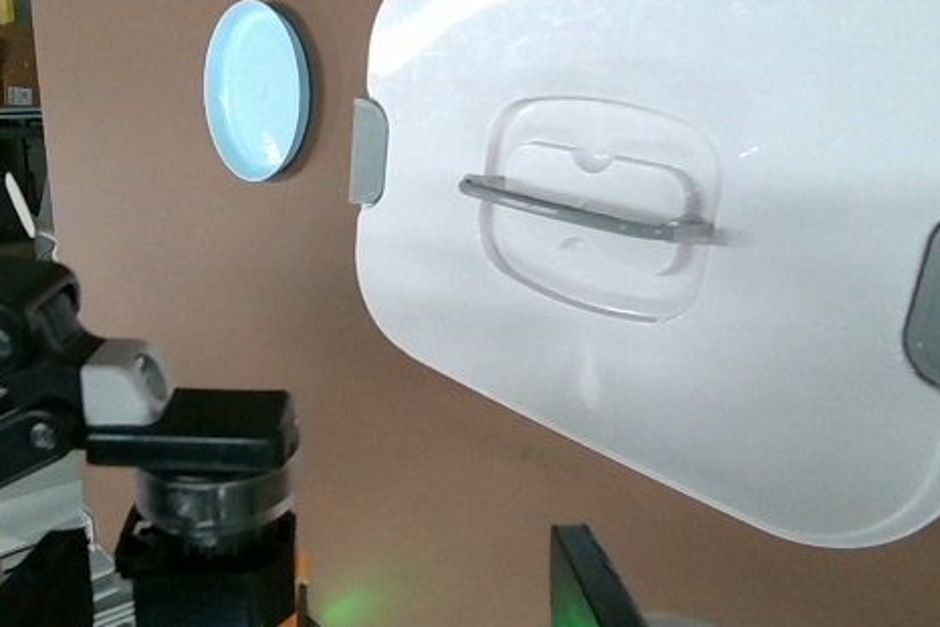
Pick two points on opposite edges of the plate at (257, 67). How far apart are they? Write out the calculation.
Real span ~ 17.7 cm
Edge pixels: (257, 1), (257, 180)
Apparent span = 180 - 1 = 179 px
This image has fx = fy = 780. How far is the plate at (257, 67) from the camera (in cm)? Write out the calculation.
Distance = focal length * real span / apparent span = 780 * 17.7 / 179 = 77.1 cm
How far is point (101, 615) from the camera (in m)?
0.174
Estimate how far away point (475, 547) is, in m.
0.654
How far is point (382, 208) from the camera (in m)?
0.458
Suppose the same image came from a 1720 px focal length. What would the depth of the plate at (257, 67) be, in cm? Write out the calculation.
Distance = focal length * real span / apparent span = 1720 * 17.7 / 179 = 170.1 cm
